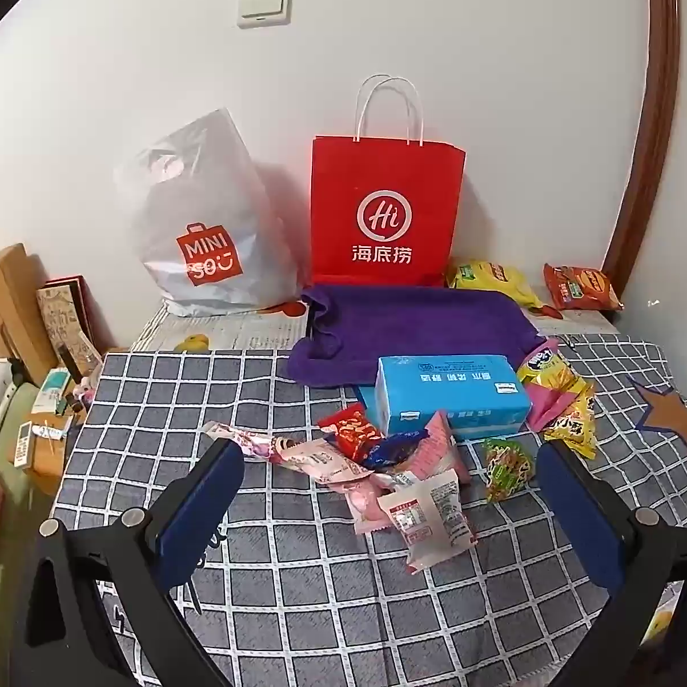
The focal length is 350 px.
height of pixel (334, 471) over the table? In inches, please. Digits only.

1.2

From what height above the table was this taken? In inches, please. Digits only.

11.5

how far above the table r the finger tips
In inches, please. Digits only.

7.4

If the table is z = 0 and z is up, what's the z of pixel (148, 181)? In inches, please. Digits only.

9.1

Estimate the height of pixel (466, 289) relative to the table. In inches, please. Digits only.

1.1

